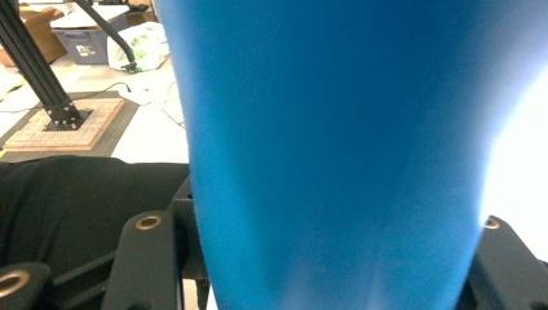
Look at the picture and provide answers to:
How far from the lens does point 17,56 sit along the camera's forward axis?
1.793 metres

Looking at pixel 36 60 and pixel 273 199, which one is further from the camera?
pixel 36 60

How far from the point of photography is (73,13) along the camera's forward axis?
3.413m

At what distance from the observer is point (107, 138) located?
6.619 feet

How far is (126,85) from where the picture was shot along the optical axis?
105.22 inches

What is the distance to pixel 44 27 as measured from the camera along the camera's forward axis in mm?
3225

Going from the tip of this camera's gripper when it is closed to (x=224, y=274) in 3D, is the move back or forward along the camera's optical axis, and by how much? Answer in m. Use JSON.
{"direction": "back", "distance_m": 0.047}

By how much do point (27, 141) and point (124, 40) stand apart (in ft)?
5.300

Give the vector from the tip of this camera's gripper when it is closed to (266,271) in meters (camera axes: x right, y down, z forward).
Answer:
(-0.010, 0.017, -0.055)

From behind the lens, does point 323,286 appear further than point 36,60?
No

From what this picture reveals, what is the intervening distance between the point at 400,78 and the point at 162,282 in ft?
0.192

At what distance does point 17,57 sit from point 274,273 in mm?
2481

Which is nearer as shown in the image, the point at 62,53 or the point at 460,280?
the point at 460,280

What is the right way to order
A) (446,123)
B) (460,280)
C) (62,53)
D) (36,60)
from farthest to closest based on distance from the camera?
(62,53), (36,60), (460,280), (446,123)

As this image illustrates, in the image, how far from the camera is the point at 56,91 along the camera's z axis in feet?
6.564

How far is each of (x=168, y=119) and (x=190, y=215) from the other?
87.36 inches

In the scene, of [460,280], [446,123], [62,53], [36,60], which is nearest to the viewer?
[446,123]

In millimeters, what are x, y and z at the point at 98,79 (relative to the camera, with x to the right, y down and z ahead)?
(-1797, -776, 2871)

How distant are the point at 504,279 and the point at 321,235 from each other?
0.138ft

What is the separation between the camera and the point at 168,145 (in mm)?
1892

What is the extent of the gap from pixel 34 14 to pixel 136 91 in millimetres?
1859

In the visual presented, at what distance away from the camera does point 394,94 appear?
0.038 m

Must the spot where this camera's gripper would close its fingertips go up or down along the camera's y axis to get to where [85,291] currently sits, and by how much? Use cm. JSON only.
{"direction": "down", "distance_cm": 2.6}

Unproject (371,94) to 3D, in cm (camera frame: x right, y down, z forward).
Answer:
(1.3, -0.8, 3.8)

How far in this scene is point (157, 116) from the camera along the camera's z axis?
2.189 metres

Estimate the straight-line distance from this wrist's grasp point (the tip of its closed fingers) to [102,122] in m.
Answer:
2.372

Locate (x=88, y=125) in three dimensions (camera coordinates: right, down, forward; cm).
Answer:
(-136.6, -21.3, 206.2)
